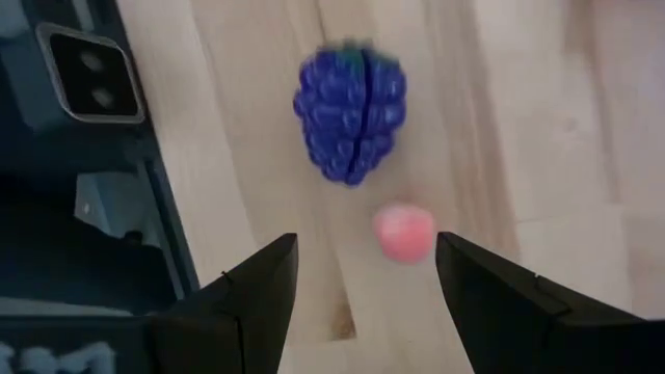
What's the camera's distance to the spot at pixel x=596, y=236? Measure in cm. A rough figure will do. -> 16
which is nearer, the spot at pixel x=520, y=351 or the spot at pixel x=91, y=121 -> spot at pixel x=520, y=351
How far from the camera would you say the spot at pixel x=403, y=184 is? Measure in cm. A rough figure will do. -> 18
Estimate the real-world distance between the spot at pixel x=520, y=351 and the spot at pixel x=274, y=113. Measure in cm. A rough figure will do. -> 16
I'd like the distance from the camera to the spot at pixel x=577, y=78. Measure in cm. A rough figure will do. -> 15
